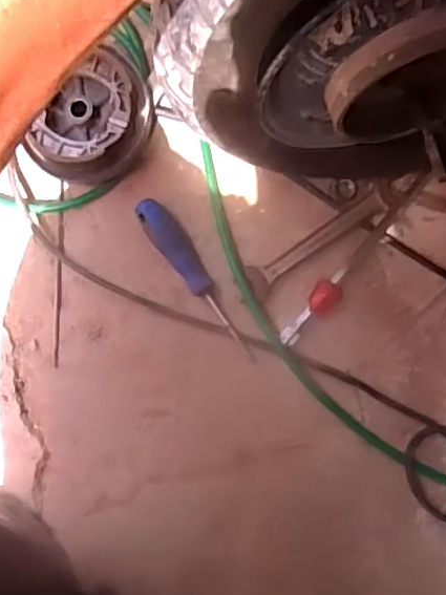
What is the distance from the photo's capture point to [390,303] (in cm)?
58.3

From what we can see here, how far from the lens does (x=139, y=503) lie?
0.59 m

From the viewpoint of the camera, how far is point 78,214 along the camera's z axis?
1.975 ft

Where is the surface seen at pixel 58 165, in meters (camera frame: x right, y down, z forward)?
(-0.154, -0.122, 0.572)

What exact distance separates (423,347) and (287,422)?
0.15 m

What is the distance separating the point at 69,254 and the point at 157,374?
14.6 centimetres

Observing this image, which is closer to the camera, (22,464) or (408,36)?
(408,36)

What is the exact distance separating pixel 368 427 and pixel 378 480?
5.0cm

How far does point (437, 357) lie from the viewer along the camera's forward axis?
578 millimetres

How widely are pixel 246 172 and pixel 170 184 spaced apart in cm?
7.5

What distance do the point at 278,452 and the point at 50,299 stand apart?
0.889 ft

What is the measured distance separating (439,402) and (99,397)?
32.9 cm

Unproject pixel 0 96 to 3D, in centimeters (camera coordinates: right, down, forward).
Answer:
(-8.2, -7.4, 22.8)

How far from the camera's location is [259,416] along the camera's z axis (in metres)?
0.58

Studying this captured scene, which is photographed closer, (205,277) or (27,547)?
(27,547)

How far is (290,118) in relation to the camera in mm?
472

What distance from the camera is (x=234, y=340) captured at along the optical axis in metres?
0.58

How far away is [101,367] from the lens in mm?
586

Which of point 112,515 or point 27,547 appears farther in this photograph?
point 112,515

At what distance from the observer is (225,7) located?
0.34m

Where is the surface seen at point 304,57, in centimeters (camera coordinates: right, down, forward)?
(5.3, -15.4, 40.4)
